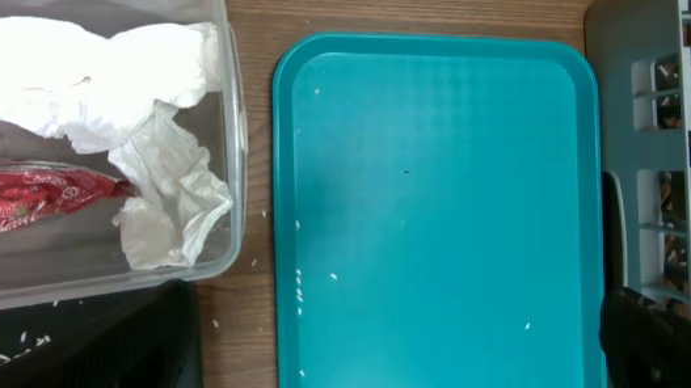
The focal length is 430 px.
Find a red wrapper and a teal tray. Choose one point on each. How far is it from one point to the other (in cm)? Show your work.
Red wrapper: at (29, 190), depth ≈ 24.5 cm
Teal tray: at (438, 235), depth ≈ 38.4 cm
Offset across the image ≈ 25.5 cm
Depth offset = 38.4 − 24.5 = 13.9 cm
Distance = √(offset across the image² + depth offset²) = √(25.5² + 13.9²) = 29.0 cm
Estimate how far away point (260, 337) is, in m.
0.35
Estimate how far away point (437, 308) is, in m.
0.38
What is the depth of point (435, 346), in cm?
38.0
